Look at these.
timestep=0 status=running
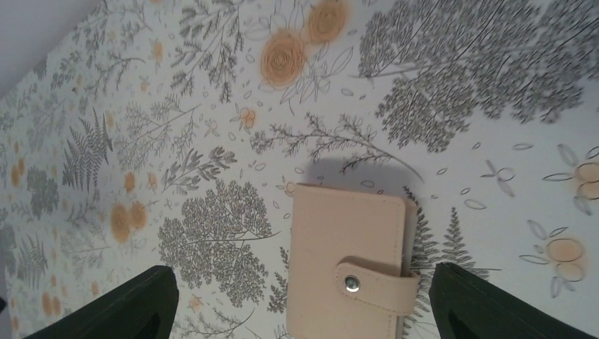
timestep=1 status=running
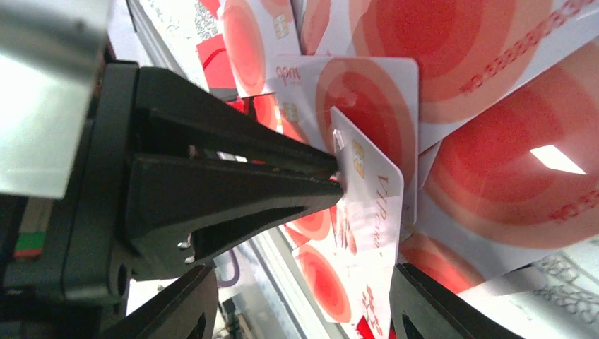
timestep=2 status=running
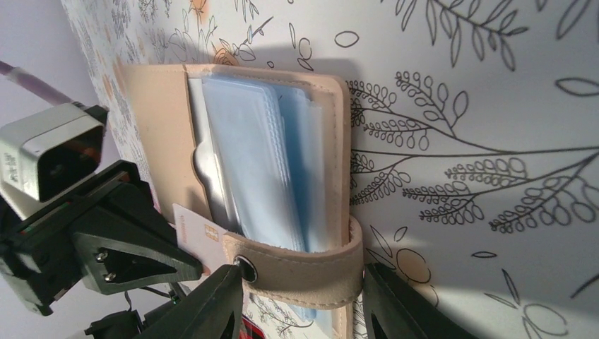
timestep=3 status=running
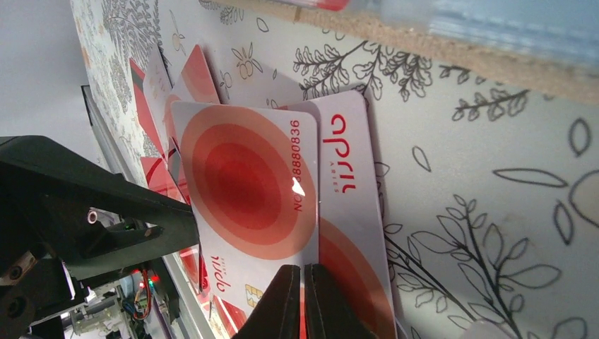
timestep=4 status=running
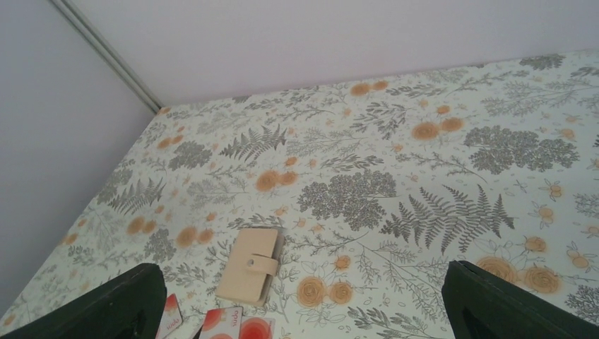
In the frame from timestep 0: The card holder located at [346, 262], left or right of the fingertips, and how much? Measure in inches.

0.9 inches to the right.

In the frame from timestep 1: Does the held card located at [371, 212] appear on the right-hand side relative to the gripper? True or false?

true

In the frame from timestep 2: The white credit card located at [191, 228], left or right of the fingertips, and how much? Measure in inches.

Just about 2.6 inches to the left.

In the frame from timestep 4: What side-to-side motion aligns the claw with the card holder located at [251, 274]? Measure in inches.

Around 3.1 inches to the left.

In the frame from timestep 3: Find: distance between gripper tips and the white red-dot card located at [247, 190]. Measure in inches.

Around 1.4 inches, I'd say.

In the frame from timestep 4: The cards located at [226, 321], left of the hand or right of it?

Pretty sure it's left.

